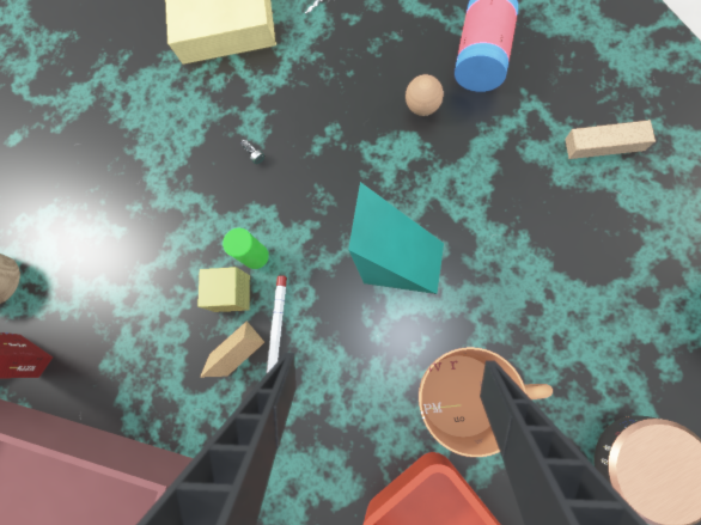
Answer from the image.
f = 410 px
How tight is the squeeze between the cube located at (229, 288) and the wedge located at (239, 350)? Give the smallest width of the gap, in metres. 0.011 meters
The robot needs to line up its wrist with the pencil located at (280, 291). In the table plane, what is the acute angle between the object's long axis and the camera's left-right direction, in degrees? 85 degrees
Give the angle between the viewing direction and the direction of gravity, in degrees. 16 degrees
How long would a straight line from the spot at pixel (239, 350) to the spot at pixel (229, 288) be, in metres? 0.061 meters
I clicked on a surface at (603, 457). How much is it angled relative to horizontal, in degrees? 89 degrees
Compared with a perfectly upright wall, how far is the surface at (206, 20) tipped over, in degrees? 90 degrees
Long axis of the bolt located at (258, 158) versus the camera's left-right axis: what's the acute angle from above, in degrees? 48 degrees
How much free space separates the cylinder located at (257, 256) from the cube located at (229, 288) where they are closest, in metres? 0.007 meters
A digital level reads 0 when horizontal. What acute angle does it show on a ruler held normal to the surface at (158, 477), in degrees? 1 degree
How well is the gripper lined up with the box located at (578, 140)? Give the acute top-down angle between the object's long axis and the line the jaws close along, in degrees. 7 degrees
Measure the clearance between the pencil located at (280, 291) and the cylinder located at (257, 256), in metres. 0.021 meters
